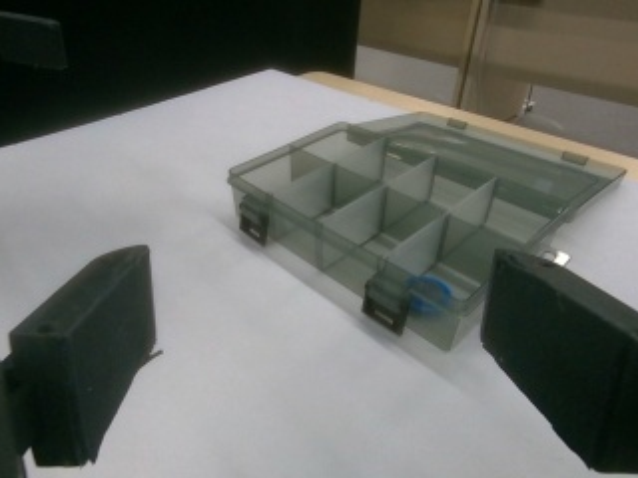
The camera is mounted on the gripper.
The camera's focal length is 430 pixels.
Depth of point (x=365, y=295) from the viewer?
9.9 inches, roughly.
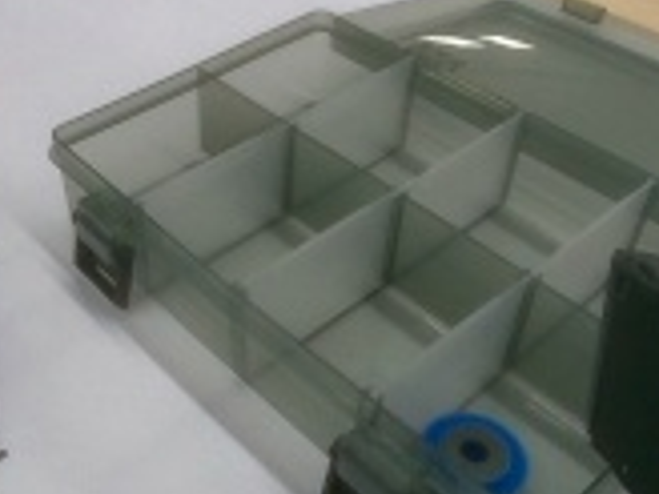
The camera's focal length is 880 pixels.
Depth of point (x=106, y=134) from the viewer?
11.7 inches, roughly.
